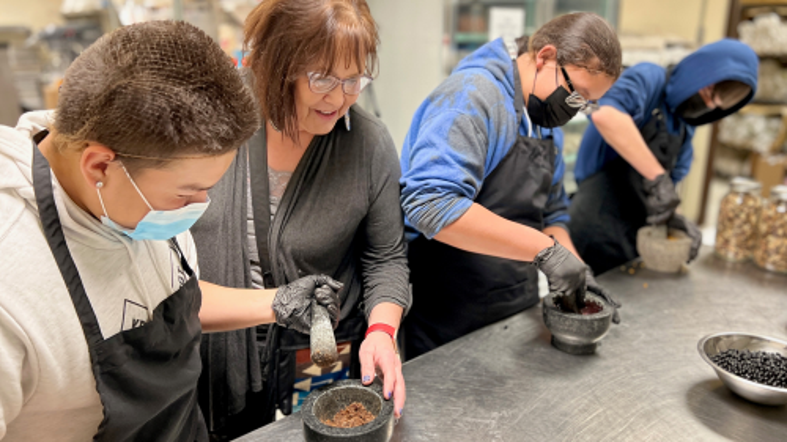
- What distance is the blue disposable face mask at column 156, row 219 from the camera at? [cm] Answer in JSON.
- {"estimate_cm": 88.6}
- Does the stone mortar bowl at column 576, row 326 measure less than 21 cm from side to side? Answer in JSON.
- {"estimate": true}
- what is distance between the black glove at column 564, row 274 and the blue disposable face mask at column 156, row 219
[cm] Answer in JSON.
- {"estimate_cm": 78.2}
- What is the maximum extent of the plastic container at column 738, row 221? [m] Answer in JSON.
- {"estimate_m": 0.226}
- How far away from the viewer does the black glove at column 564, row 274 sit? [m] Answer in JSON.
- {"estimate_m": 1.319}
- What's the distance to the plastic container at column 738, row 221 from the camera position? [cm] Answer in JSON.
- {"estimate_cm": 183.7}
